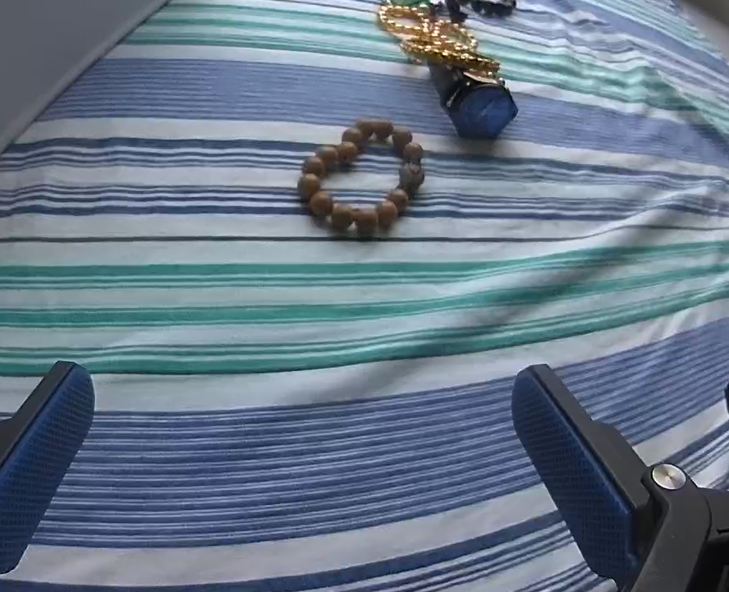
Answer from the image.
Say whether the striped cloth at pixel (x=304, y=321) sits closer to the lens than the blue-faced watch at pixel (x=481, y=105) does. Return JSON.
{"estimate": true}
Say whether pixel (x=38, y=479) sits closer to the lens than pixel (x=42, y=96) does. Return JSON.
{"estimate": true}
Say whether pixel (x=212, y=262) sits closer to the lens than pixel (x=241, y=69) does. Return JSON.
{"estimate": true}
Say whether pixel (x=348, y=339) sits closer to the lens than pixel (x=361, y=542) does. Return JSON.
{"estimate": false}
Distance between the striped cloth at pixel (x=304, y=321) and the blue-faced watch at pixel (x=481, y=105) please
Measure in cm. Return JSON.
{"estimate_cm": 16.5}
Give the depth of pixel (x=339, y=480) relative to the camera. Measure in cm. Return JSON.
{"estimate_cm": 18.5}
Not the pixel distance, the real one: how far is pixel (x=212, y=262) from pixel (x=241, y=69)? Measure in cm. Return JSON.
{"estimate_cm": 13.2}
